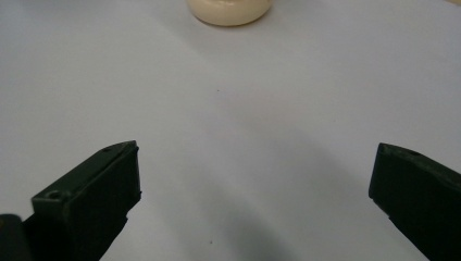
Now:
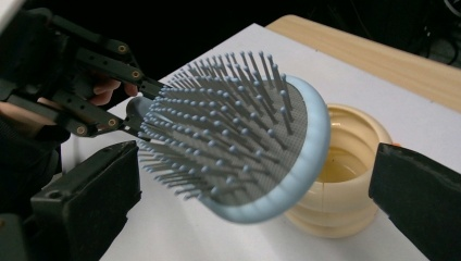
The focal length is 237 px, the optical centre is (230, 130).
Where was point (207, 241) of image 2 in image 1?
[113, 44]
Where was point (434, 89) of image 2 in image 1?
out of view
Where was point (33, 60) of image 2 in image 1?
out of view
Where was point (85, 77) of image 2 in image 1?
out of view
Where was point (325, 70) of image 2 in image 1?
out of view
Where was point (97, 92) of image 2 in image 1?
out of view
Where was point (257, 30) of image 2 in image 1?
out of view
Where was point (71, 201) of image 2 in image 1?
on the gripper
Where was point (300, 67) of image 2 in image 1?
out of view
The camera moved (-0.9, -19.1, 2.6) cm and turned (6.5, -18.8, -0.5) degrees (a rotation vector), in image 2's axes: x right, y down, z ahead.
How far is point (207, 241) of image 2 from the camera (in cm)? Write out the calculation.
In image 1: (113, 44)
Lens distortion: small
Corrected for the turn = (113, 44) rotated by (-6.5, 18.8, 0.5) degrees = (202, 79)
Disparity in y = 79 - 241 = -162 px
Pixels from centre = 79 - 130 = -51 px
Depth = (focal length * move down - pixels from centre * move ahead) / disparity = (237 * (-19.1) - (-51) * 2.6) / (-162) = (-4526.7 - (-132.6)) / (-162) = -4394.1 / (-162) = 27.1 cm
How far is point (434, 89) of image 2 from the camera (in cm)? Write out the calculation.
In image 1: out of view, so can't triangulate
Estimated depth: about 33.4 cm
